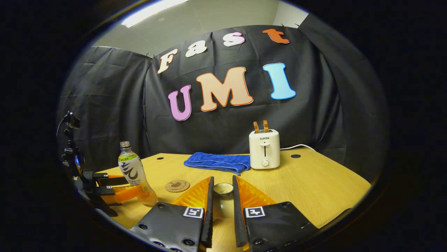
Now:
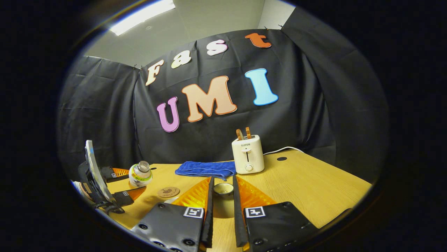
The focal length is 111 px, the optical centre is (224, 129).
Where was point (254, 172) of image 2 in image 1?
[270, 168]
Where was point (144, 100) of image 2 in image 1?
[155, 88]
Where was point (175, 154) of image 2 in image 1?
[185, 144]
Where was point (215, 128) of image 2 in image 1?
[229, 119]
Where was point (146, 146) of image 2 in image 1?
[154, 134]
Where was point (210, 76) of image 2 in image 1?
[226, 66]
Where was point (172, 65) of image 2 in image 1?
[187, 54]
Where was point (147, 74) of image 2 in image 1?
[159, 63]
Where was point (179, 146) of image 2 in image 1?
[189, 135]
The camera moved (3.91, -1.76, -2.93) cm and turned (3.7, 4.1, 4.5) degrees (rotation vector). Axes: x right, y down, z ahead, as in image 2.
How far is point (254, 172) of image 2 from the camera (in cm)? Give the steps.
Match in image 1: (270, 168)
Lens distortion: too large to triangulate
Depth ≈ 42.1 cm
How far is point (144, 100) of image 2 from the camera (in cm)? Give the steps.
Match in image 1: (155, 88)
Lens distortion: too large to triangulate
Depth ≈ 95.9 cm
